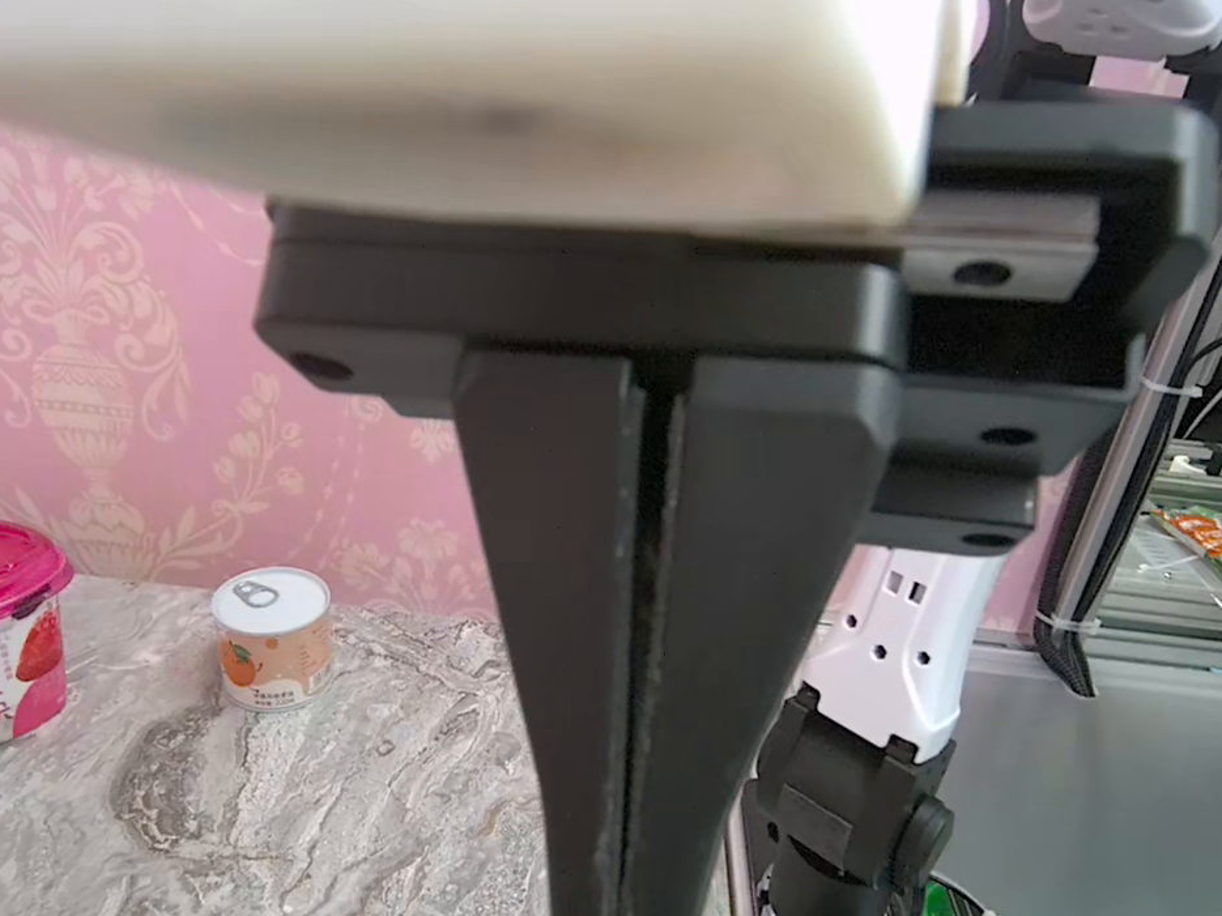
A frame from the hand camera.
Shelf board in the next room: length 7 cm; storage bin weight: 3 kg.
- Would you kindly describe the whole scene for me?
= A black two-fingered gripper fills the middle of the view, above a grey marble-patterned surface with a small can showing an orange and a pink-lidded container showing a strawberry. Behind them is a pink wall with a cream floral and urn pattern. On the right are a white and black robot arm, a metal frame with cables, and a grey surface.
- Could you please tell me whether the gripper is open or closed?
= The gripper is closed, with its two black fingers nearly touching.
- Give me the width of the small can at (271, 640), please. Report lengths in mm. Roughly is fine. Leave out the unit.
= 72
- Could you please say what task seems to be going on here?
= No clear task is under way, as the gripper is closed and isn't holding anything between its fingers.
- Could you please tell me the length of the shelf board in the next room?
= The shelf board in the next room is 7 cm long.
